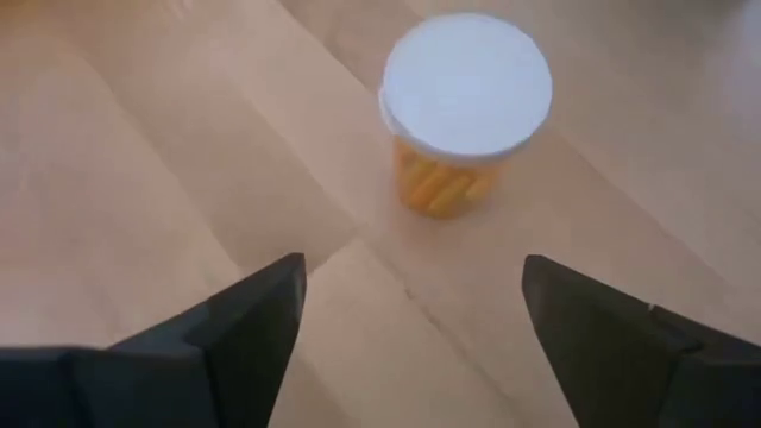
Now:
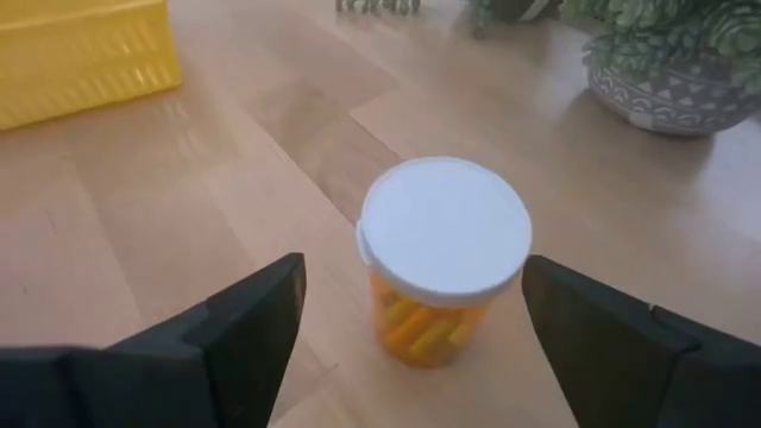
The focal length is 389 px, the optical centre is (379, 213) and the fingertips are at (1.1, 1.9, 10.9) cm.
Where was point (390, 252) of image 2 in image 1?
[412, 116]
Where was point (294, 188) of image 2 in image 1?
[307, 55]
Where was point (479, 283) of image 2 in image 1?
[496, 144]
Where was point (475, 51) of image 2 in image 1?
out of view
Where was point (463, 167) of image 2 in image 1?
[489, 26]
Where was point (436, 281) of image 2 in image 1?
[454, 143]
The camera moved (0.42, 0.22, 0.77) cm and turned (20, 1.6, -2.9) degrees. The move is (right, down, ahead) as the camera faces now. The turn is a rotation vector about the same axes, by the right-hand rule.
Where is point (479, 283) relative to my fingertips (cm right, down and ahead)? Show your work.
Match in image 1: (496, 144)
Lens distortion: small
Without the rotation = (496, 144) rotated by (-20, -1.6, 2.9) degrees = (484, 287)
Shift in x = 484 - 479 = 5 px, too small to triangulate
Estimated depth ≈ 9.1 cm
Right of the camera = (x - centre x) × depth / focal length = (479 - 379) × 9.1 / 389 = 2.3 cm
Down from the camera = (y - centre y) × depth / focal length = (283 - 213) × 9.1 / 389 = 1.6 cm
From the fingertips = (right, down, depth) - fingertips = (2.3, 1.6, 9.1) - (1.1, 1.9, 10.9) = (1.2, -0.3, -1.8) cm
If I closed now, would that point be between the fingertips? yes
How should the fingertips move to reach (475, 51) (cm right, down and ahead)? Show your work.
Match in image 1: out of view, so can't triangulate
Estimated depth ≈ 29.2 cm
Right of the camera = (x - centre x) × depth / focal length = (475 - 379) × 29.2 / 389 = 7.2 cm
Down from the camera = (y - centre y) × depth / focal length = (51 - 213) × 29.2 / 389 = -12.2 cm
From the fingertips = (right, down, depth) - fingertips = (7.2, -12.2, 29.2) - (1.1, 1.9, 10.9) = (6.1, -14.1, 18.3) cm
If I closed now, would that point be between the fingertips? no
